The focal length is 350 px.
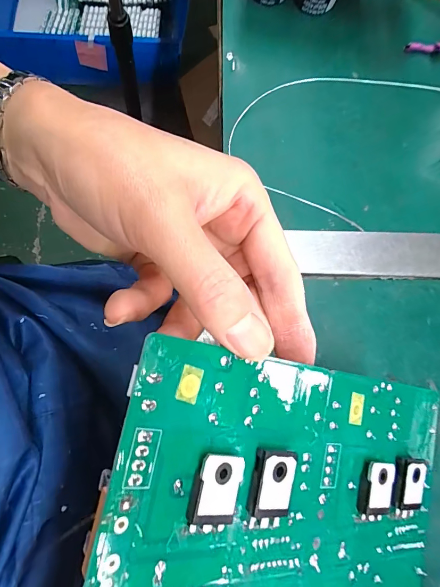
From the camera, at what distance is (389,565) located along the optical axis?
0.18 meters

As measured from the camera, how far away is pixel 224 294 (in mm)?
111

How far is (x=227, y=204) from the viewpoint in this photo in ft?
0.43

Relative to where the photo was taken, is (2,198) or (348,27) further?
(2,198)

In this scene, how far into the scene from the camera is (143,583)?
112 mm

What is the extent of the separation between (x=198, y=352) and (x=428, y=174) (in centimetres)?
25.2

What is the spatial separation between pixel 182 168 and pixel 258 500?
0.375 ft

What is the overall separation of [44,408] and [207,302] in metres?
0.25

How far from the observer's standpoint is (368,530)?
0.572 feet

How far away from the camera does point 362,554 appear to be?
173 millimetres

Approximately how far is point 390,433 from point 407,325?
110 mm

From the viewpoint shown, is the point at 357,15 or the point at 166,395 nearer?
the point at 166,395

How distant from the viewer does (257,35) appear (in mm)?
265

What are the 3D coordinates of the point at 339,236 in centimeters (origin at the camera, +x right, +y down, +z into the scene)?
(8.0, -4.6, 25.5)

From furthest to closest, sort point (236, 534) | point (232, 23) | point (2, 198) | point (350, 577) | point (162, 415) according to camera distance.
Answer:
point (2, 198) > point (232, 23) > point (350, 577) > point (236, 534) > point (162, 415)

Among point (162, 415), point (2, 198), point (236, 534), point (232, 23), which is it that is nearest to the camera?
point (162, 415)

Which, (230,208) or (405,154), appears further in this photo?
(405,154)

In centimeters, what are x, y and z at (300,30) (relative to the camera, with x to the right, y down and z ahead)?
(6.5, -22.3, 27.0)

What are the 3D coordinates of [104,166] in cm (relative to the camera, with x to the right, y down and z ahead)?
(-3.9, -4.3, 10.3)

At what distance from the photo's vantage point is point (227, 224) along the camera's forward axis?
5.45 inches

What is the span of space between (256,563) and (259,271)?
0.329 feet

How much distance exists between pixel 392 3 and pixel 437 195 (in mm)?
178

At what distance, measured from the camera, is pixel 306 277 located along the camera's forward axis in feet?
0.84
